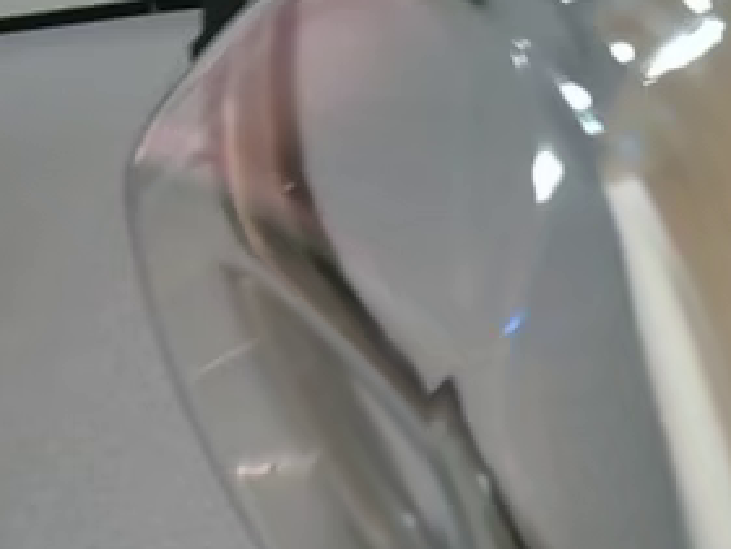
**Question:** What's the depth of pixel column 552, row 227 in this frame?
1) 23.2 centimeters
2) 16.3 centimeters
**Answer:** 1

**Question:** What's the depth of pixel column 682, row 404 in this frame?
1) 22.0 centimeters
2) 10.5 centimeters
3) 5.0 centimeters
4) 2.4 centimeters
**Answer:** 1

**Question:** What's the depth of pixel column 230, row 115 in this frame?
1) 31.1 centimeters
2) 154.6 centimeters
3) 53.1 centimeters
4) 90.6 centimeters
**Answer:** 1

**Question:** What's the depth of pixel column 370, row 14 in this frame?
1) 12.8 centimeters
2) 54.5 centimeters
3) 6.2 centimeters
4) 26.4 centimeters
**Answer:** 4

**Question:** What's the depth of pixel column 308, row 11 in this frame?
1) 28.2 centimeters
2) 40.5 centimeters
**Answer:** 1

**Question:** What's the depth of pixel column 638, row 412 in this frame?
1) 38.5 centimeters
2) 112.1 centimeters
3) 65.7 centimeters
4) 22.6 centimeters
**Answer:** 4

